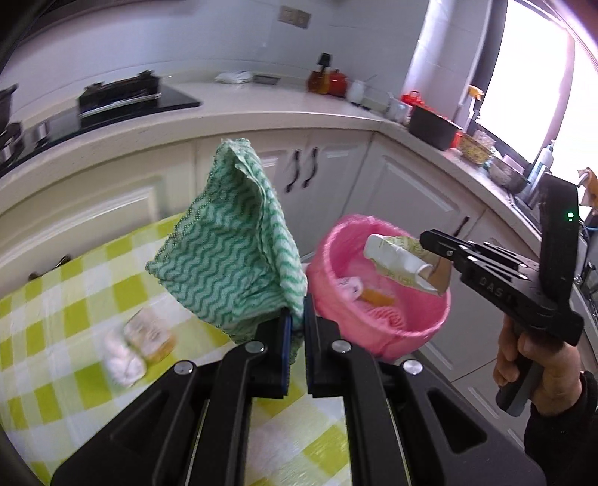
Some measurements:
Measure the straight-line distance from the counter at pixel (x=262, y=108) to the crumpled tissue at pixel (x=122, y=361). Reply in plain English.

They're about 460 mm apart.

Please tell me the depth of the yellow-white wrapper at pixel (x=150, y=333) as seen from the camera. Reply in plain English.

It's roughly 225 mm from the lens.

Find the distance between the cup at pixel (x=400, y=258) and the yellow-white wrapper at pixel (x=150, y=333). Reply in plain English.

The distance is about 295 mm.

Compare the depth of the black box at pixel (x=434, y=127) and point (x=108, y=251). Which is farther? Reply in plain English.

the black box at pixel (x=434, y=127)

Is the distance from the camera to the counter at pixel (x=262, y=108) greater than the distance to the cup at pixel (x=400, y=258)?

Yes.

